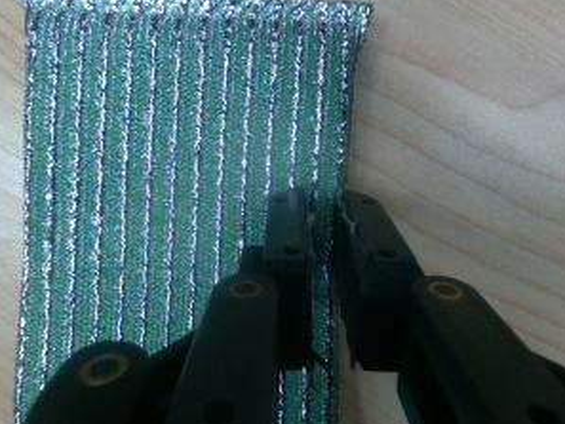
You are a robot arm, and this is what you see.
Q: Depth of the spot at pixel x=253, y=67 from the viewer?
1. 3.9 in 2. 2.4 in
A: 1
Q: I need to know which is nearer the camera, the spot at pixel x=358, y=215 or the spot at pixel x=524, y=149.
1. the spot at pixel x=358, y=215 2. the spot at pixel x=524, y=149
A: 1
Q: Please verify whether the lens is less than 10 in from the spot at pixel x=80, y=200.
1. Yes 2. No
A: 1
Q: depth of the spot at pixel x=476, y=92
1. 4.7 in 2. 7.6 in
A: 1
